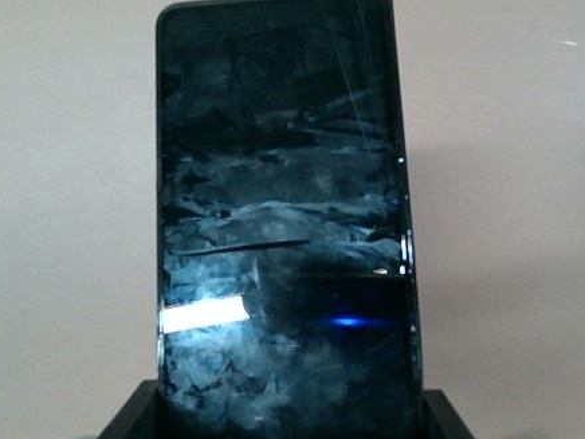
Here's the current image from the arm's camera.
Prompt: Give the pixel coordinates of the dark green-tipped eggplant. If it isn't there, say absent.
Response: absent

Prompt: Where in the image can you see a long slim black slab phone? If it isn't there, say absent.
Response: (283, 200)

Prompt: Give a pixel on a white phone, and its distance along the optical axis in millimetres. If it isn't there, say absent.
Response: absent

